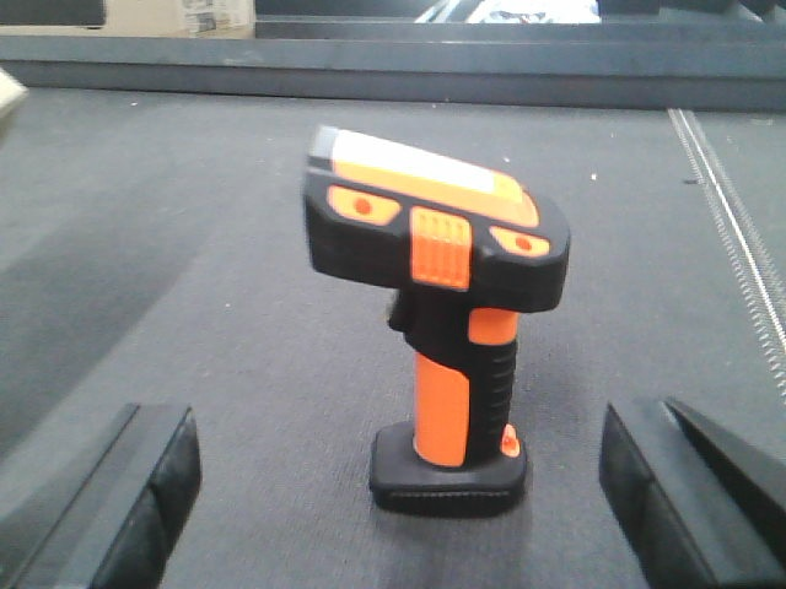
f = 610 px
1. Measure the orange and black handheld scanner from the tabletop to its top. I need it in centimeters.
18.5 cm
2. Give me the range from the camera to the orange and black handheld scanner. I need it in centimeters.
21.5 cm
